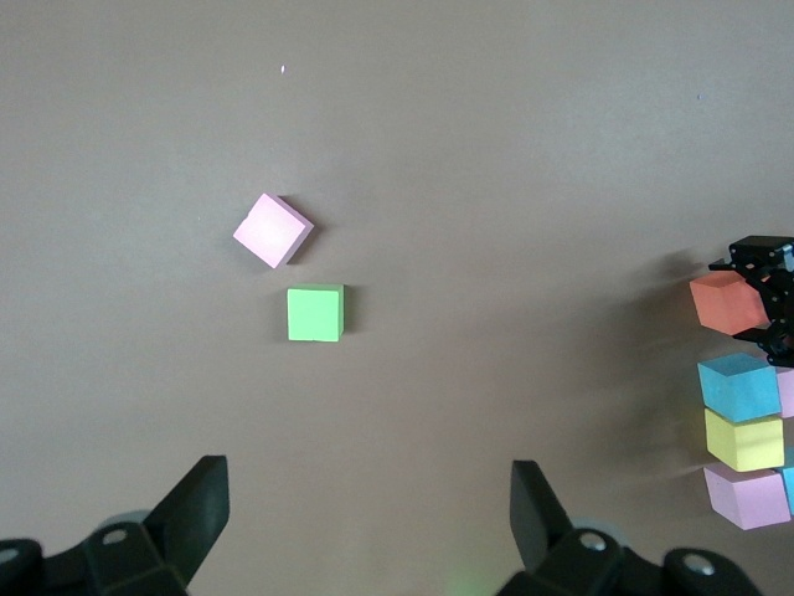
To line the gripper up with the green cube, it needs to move 0.089 m to the left.
